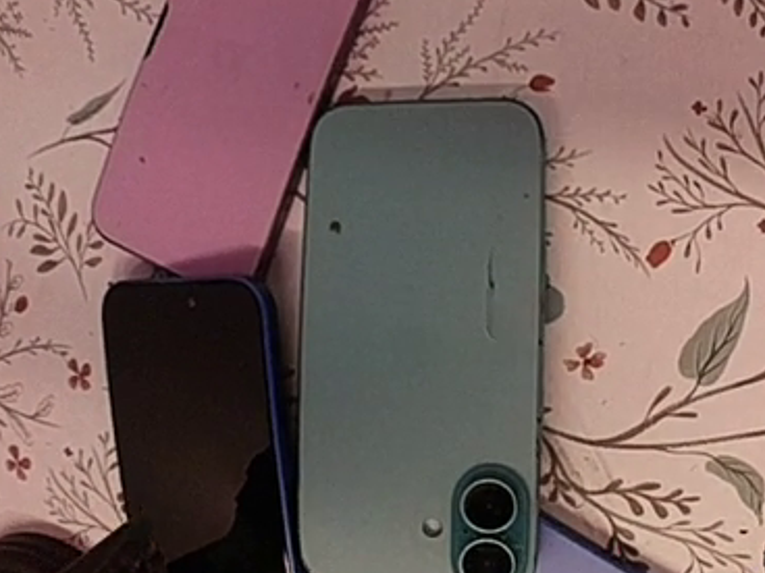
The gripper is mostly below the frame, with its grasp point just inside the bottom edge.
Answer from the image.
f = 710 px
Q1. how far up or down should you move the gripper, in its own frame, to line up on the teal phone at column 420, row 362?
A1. 3.6 cm down

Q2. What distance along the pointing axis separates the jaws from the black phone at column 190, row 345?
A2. about 10.4 cm

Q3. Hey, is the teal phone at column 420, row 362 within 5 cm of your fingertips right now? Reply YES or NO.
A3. NO

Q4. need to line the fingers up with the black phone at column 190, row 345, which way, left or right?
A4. left

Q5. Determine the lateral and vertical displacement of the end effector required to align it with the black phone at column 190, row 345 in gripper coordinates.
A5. 8.3 cm left, 4.0 cm down

